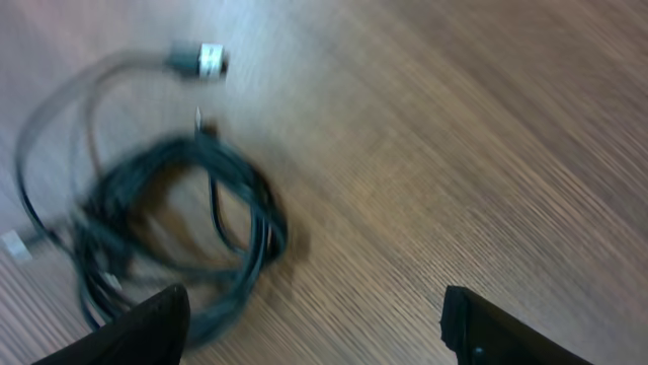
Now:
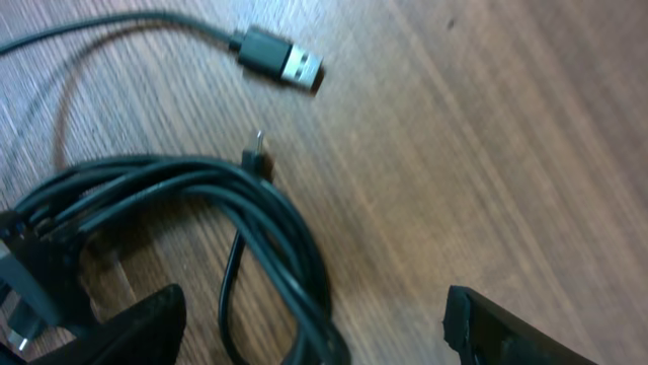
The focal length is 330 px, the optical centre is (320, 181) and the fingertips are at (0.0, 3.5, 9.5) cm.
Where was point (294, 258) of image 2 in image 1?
[239, 173]
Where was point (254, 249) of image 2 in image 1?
[221, 180]
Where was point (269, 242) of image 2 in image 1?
[227, 174]
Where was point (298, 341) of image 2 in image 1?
[252, 217]
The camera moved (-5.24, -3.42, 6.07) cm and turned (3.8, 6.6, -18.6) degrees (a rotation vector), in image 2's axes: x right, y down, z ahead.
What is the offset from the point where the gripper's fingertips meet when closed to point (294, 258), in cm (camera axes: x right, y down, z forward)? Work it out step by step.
Same point in image 1: (239, 173)
Lens distortion: small
Corrected for the turn = (239, 173) rotated by (-3.8, -6.6, 18.6) degrees = (202, 162)
Shift in y = 162 - 258 = -96 px
Pixels from centre = 162 - 181 = -19 px
Depth = (focal length * move down - pixels from centre * move ahead) / shift = (330 * (-3.42) - (-19) * 6.07) / (-96) = (-1128.6 - (-115.33)) / (-96) = -1013.27 / (-96) = 10.6 cm
Right of the camera = (x - centre x) * depth / focal length = (294 - 320) * 10.6 / 330 = -0.8 cm
Down from the camera = (y - centre y) * depth / focal length = (258 - 181) * 10.6 / 330 = 2.5 cm
Offset = (right, down, depth) - fingertips = (-0.8, 2.5, 10.6) - (0.0, 3.5, 9.5) = (-0.8, -1.0, 1.1) cm
Between the fingers? maybe
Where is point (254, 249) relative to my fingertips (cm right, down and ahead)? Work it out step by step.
Same point in image 1: (221, 180)
Lens distortion: small
Corrected for the turn = (221, 180) rotated by (-3.8, -6.6, 18.6) degrees = (181, 163)
Shift in y = 163 - 249 = -86 px
Pixels from centre = 163 - 181 = -18 px
Depth = (focal length * move down - pixels from centre * move ahead) / shift = (330 * (-3.42) - (-18) * 6.07) / (-86) = (-1128.6 - (-109.26)) / (-86) = -1019.34 / (-86) = 11.9 cm
Right of the camera = (x - centre x) * depth / focal length = (254 - 320) * 11.9 / 330 = -2.4 cm
Down from the camera = (y - centre y) * depth / focal length = (249 - 181) * 11.9 / 330 = 2.5 cm
Offset = (right, down, depth) - fingertips = (-2.4, 2.5, 11.9) - (0.0, 3.5, 9.5) = (-2.4, -1.0, 2.4) cm
Between the fingers? no
